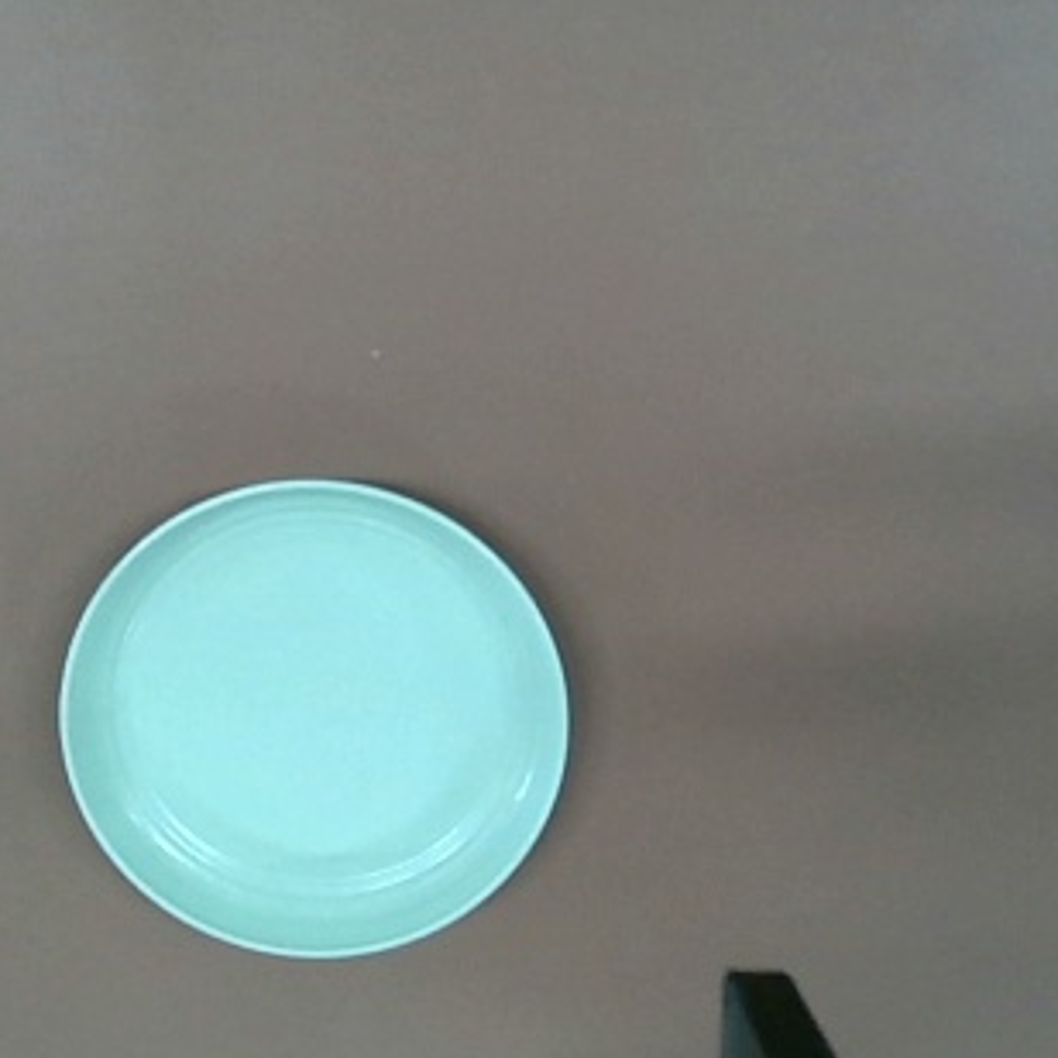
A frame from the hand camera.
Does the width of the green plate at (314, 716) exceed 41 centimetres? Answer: No
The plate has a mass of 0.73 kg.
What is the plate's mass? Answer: 0.73 kg
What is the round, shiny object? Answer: a plate
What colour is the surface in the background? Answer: greyish brown
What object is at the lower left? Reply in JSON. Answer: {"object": "plate"}
